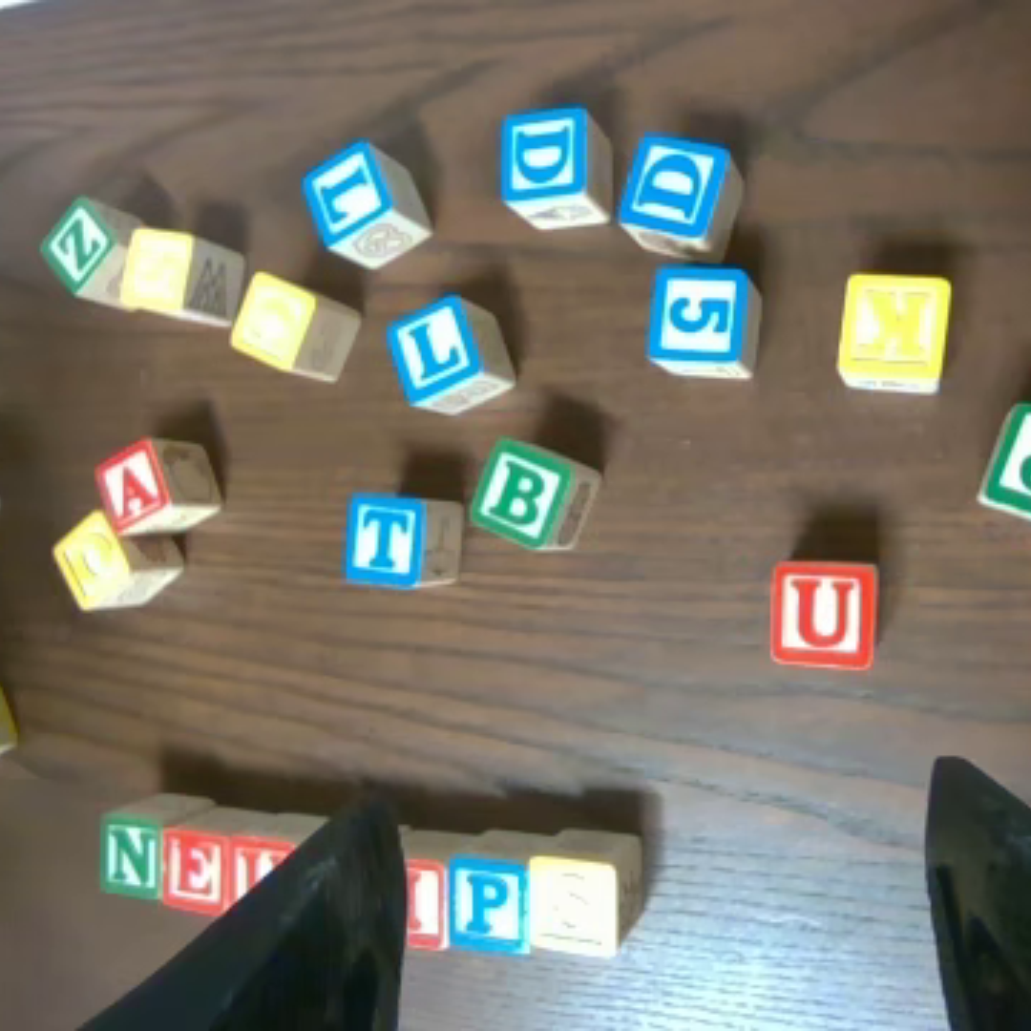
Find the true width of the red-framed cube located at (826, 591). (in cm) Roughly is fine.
Just about 3 cm.
